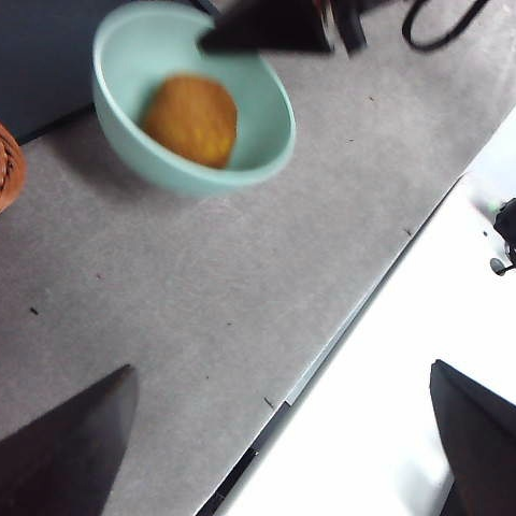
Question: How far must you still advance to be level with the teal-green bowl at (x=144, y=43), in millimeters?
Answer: Around 248mm to go.

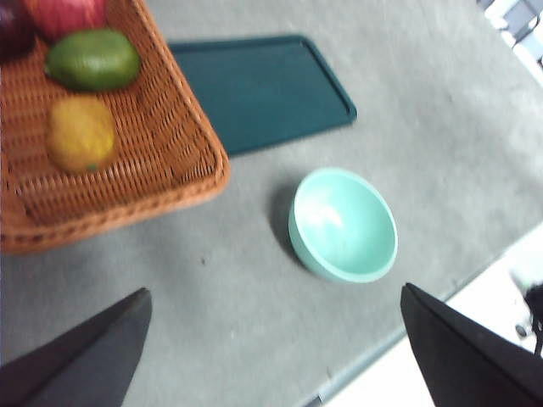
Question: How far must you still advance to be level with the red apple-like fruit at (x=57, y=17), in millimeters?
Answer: Around 280mm to go.

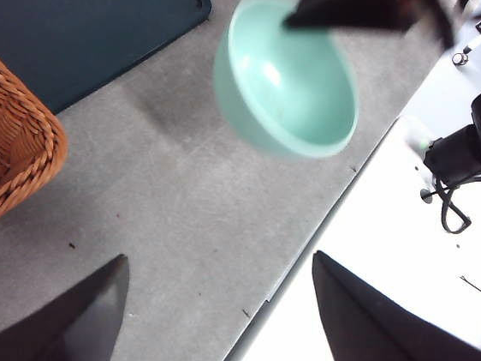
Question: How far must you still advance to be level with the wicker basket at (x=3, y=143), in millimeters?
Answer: Around 183mm to go.

